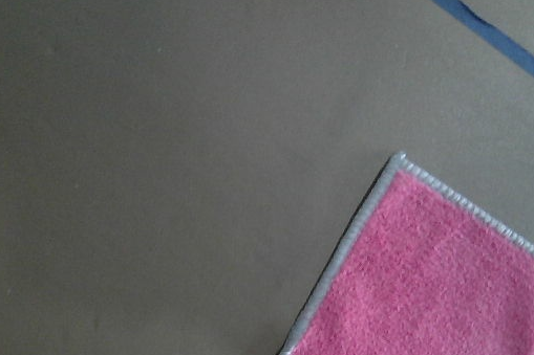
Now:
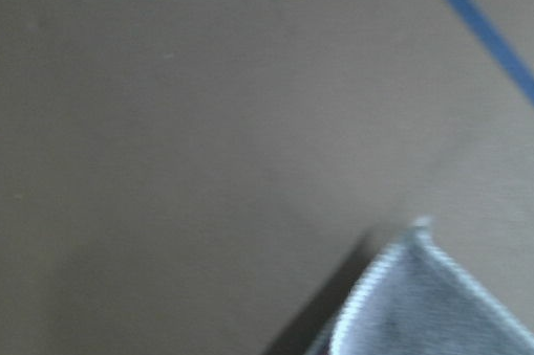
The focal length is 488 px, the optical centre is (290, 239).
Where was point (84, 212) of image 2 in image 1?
[127, 186]
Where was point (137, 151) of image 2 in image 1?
[155, 130]
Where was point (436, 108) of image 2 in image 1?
[380, 40]
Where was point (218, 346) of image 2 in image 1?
[254, 265]
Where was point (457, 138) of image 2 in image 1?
[403, 61]
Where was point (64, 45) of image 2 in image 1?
[78, 61]
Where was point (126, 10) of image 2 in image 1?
[117, 22]
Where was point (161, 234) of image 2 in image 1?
[189, 190]
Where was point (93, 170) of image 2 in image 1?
[126, 152]
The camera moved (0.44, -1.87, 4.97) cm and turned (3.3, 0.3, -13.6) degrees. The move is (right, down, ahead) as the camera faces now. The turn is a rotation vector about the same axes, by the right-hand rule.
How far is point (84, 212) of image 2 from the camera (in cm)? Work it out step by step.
In image 1: (127, 186)
Lens distortion: small
With the camera's turn undone = (127, 186) rotated by (-3.3, -0.3, 13.6) degrees = (139, 177)
Shift in x = 139 - 84 = 55 px
Pixels from centre = 139 - 290 = -151 px
Depth = (focal length * move right - pixels from centre * move ahead) / shift = (488 * 0.44 - (-151) * 4.97) / 55 = (214.72 - (-750.47)) / 55 = 965.19 / 55 = 17.5 cm
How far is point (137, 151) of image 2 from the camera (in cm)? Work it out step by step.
In image 1: (155, 130)
Lens distortion: small
With the camera's turn undone = (155, 130) rotated by (-3.3, -0.3, 13.6) degrees = (180, 130)
Shift in x = 180 - 137 = 43 px
Pixels from centre = 180 - 290 = -110 px
Depth = (focal length * move right - pixels from centre * move ahead) / shift = (488 * 0.44 - (-110) * 4.97) / 43 = (214.72 - (-546.7)) / 43 = 761.42 / 43 = 17.7 cm
